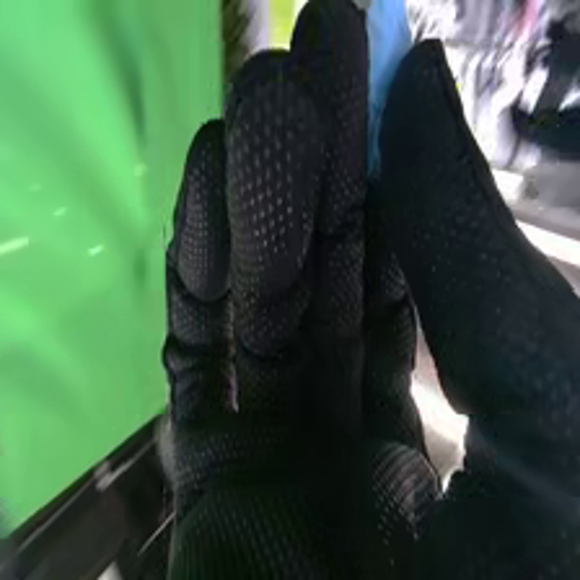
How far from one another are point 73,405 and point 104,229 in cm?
38.8

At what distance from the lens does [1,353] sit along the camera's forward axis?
89.4 centimetres

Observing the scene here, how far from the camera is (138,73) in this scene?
103.7 centimetres

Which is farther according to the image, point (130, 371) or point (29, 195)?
point (130, 371)

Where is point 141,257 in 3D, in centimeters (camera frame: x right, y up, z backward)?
(-60.4, 6.8, -115.9)

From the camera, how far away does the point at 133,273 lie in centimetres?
114.9

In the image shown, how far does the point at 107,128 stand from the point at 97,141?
42 mm

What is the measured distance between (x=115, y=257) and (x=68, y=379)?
0.957 feet

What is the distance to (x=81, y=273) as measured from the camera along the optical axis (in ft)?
3.330

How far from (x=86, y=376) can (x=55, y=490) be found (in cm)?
25.5

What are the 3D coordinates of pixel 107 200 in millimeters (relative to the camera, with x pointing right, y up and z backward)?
(-661, 175, -1035)

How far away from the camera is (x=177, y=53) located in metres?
1.127

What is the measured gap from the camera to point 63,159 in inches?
36.25

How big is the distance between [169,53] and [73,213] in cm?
46.8

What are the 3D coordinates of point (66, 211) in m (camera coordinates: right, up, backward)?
(-0.744, 0.142, -0.951)

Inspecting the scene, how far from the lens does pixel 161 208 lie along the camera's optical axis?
3.890ft

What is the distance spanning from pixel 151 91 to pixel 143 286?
42.8 centimetres

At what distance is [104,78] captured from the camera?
96.3 centimetres

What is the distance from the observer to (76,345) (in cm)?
104.6
